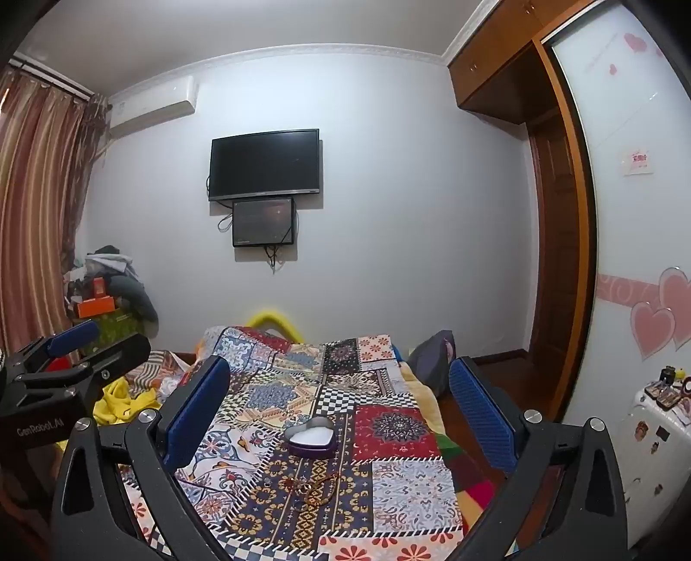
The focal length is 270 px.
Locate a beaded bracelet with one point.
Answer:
[325,490]

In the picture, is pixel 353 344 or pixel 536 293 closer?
pixel 353 344

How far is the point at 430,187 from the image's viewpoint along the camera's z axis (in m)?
1.640

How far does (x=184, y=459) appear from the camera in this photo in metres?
0.065

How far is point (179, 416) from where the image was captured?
0.231 ft

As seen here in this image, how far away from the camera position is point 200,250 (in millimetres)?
1622

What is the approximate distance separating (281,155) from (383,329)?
4.307ft

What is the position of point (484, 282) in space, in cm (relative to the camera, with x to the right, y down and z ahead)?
(108.9, -1.9, 175.7)

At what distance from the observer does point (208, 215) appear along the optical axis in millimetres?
1594

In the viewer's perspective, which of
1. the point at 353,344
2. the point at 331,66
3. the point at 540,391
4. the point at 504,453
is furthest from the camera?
the point at 331,66

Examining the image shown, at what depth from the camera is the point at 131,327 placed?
1.453 meters

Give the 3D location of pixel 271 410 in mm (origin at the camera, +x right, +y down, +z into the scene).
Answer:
(-146, 280, 541)

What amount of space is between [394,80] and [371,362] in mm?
1907

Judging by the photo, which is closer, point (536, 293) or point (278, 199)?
point (278, 199)

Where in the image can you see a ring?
(303, 488)

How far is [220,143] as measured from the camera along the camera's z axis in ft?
4.785

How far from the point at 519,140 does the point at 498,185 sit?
56.2cm

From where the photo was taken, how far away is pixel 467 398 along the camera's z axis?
9.6 cm

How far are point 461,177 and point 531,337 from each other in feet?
4.610
